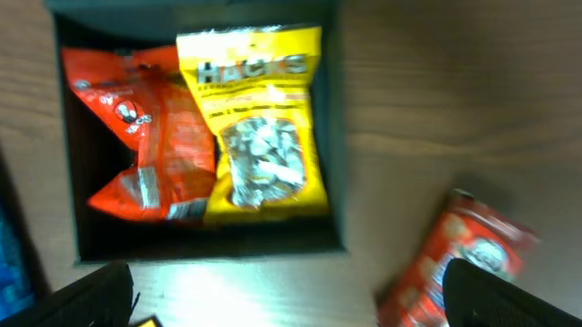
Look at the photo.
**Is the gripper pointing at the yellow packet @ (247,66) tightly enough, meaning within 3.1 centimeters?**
No.

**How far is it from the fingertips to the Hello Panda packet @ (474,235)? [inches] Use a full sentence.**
The gap from the gripper tips to the Hello Panda packet @ (474,235) is around 9.2 inches.

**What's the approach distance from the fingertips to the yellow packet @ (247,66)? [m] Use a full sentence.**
Counting only the direction the gripper points, the yellow packet @ (247,66) is ahead of the jaw tips by 0.192 meters.

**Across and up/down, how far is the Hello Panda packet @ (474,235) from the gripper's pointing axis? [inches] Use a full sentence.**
The alignment correction needed for the Hello Panda packet @ (474,235) in the tool frame is 6.3 inches right and 3.5 inches down.

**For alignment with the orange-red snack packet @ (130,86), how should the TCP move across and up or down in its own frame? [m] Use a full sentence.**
To center the orange-red snack packet @ (130,86) on the tool axis, the gripper moves 0.119 meters left and 0.027 meters up.

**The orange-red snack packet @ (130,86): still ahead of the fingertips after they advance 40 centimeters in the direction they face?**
No.

